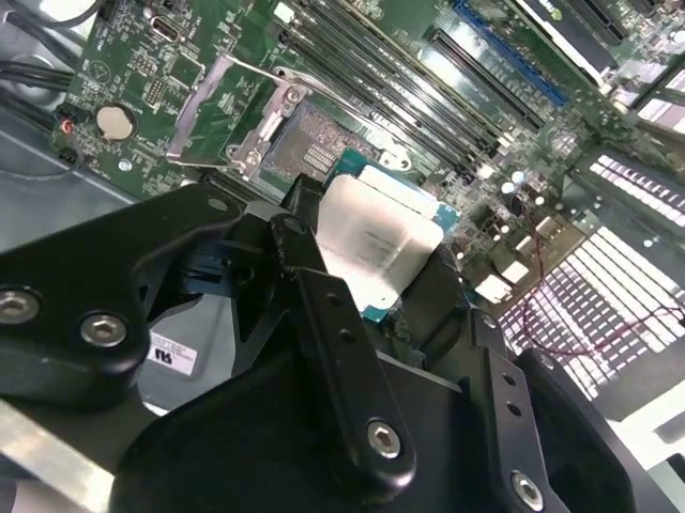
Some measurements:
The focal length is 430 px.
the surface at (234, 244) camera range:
4.1 in.
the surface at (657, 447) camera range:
18.9 in.
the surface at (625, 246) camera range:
9.6 in.
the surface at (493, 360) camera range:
3.9 in.
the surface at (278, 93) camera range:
9.4 in.
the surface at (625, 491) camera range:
3.3 in.
